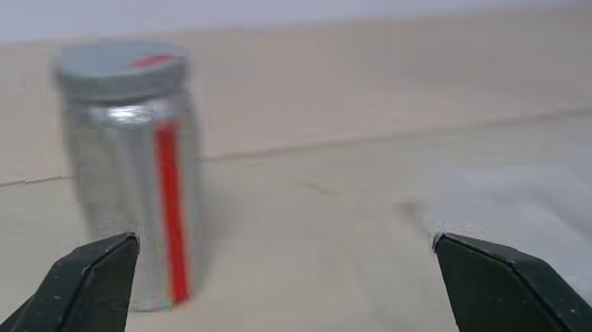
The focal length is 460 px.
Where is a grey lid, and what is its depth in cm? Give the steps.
Location: (109, 71)
Edges: (53, 70), (187, 70)
Apparent size = 187 - 53 = 134 px
True size ≈ 5.0 cm
Distance = focal length · true size / apparent size = 460 · 5.0 / 134 = 17.2 cm
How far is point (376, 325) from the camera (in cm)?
19.3
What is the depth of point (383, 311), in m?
0.20
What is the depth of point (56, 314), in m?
0.07
